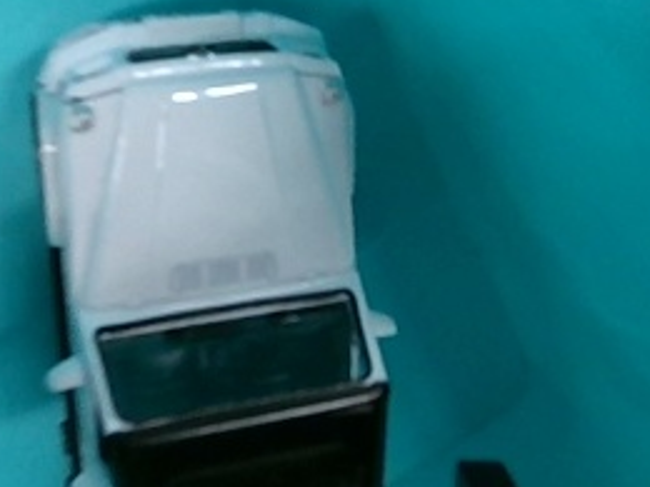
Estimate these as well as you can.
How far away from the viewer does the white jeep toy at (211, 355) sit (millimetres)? Roughly 150 mm.
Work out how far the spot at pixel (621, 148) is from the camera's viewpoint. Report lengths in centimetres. That's 14 cm.
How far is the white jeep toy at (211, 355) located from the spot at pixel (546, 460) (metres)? About 0.11 m.
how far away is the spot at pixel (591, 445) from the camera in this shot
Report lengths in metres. Estimated at 0.22 m.
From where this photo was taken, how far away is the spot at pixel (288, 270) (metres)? Roughly 0.16 m from the viewpoint.
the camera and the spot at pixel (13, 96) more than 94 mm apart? Yes
